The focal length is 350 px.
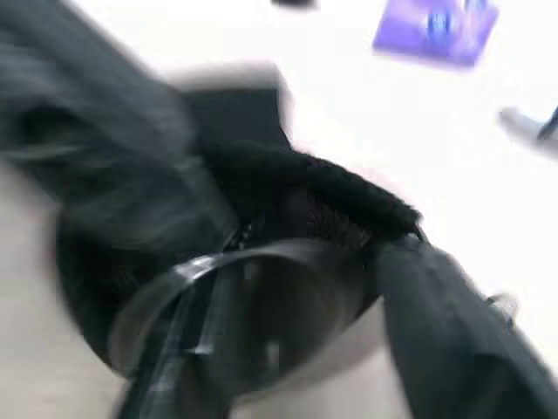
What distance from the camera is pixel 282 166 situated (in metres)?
0.082

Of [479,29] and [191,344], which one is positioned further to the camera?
[479,29]

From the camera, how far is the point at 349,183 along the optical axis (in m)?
0.081

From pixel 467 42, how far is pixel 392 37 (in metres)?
0.067

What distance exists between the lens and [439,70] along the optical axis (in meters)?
0.295

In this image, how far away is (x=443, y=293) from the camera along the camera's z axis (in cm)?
6.3

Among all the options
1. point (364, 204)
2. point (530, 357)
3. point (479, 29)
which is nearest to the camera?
point (530, 357)

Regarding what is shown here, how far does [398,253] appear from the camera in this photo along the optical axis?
0.074 meters

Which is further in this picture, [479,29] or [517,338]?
[479,29]

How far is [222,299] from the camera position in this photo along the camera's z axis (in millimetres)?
64

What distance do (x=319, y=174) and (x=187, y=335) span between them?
0.148ft

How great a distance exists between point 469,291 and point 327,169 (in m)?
0.038

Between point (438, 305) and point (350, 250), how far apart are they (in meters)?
0.031

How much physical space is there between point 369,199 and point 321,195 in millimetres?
12

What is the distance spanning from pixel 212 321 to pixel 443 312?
0.041m

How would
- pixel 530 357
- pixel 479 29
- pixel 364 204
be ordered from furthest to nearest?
pixel 479 29 → pixel 364 204 → pixel 530 357

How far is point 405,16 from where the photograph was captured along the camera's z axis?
1.006 feet

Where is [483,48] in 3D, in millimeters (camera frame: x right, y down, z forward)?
(195, -150, 321)

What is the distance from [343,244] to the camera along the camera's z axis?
90mm

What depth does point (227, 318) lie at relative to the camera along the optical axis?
6.3cm

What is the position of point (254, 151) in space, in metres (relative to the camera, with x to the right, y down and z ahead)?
(-0.005, -0.014, 0.082)

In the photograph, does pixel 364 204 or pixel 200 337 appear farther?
pixel 364 204

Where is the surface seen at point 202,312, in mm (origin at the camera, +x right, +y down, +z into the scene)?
(-13, 18, 61)
